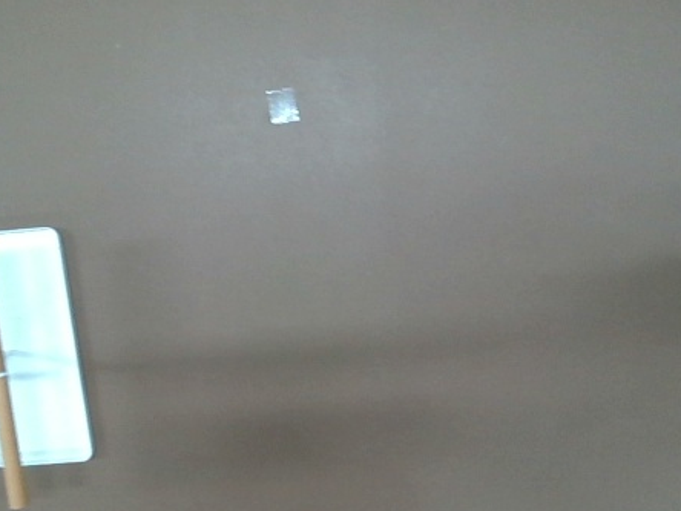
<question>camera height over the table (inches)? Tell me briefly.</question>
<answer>The camera is 22.6 in above the table.</answer>
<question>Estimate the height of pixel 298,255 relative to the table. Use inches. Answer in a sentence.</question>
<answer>Relative to the table, the height of pixel 298,255 is 0.0 in.</answer>
